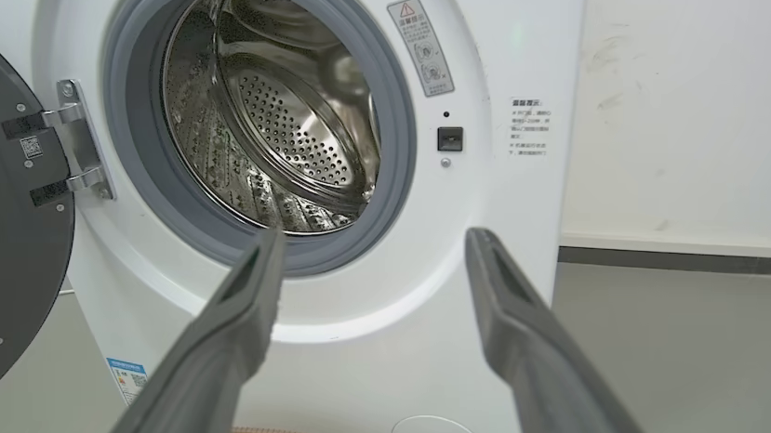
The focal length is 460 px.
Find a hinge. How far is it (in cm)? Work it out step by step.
Location: (66, 119)
Edge pixels: (56, 88), (89, 189)
Size in pixels = √((89 − 56)² + (189 − 88)²) = 106 px
Real size ≈ 11.6 cm
Distance = focal length × real size / size in pixels = 460 × 11.6 / 106 = 50.3 cm
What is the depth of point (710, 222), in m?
0.927
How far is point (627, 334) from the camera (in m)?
0.847
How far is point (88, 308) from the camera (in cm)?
63.6
